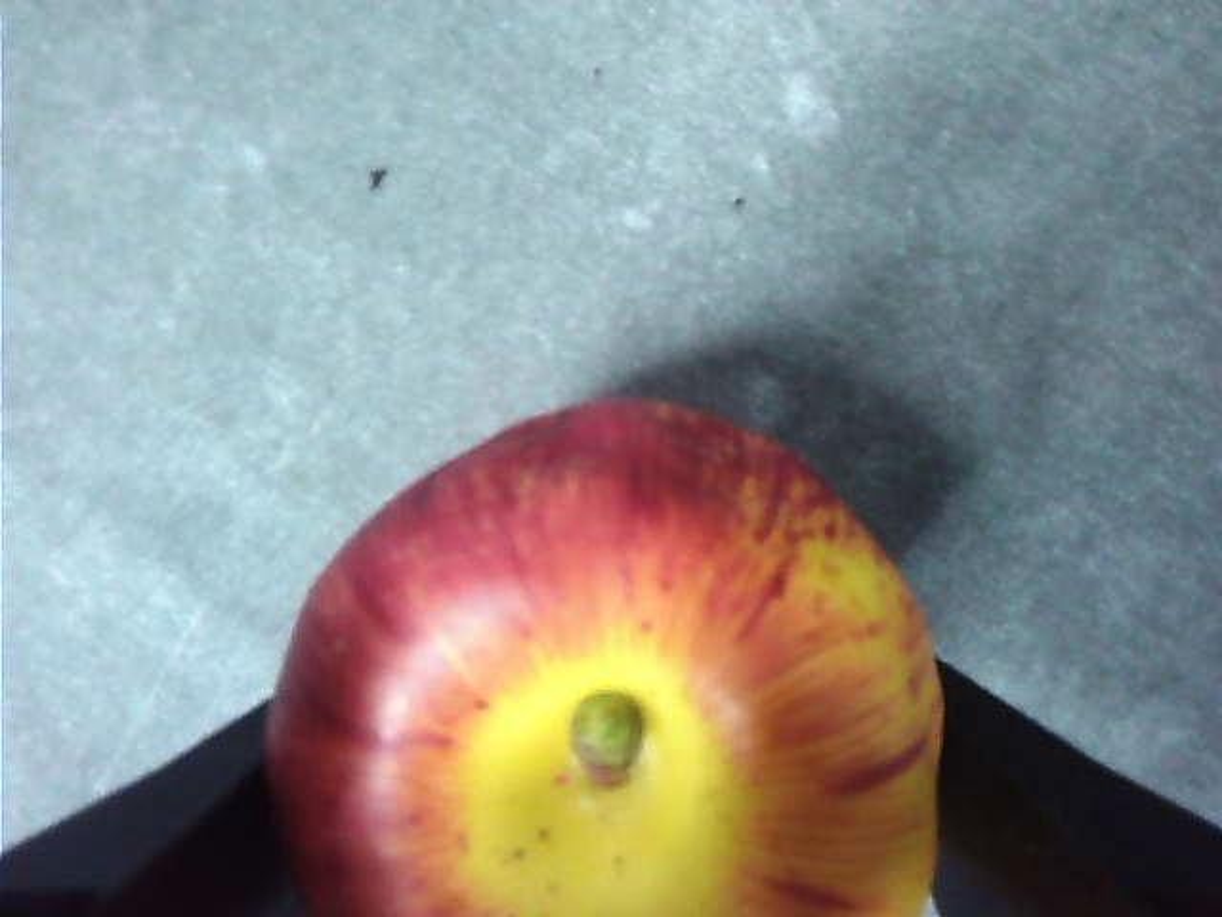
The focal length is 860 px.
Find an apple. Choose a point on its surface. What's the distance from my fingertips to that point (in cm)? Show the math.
Where the fingertips would meet: pixel (633, 662), depth ≈ 12.3 cm
Apple: pixel (611, 690), depth ≈ 7.5 cm
Ahead = object depth − fingertip depth = 7.5 − 12.3 = -4.8 cm
Right of the fingertips ≈ -0.2 cm
Down from the fingertips ≈ -0.9 cm
Total distance = √(ahead² + right² + down²) = √((-4.8)² + (-0.2)² + (-0.9)²) = 4.9 cm
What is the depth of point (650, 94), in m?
0.13
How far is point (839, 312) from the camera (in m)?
0.13
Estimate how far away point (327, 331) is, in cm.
13.9
